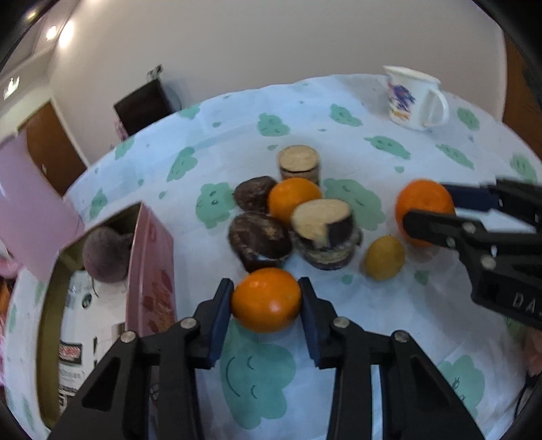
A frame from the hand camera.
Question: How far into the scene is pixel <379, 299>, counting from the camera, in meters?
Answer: 0.109 meters.

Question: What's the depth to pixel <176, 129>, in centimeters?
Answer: 28.4 centimeters.

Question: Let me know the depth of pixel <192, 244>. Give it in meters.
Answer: 0.171 meters.

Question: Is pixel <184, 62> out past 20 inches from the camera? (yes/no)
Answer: Yes.

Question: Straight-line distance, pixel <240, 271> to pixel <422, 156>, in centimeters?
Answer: 24.8 centimeters.

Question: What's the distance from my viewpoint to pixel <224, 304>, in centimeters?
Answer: 9.3 centimeters.

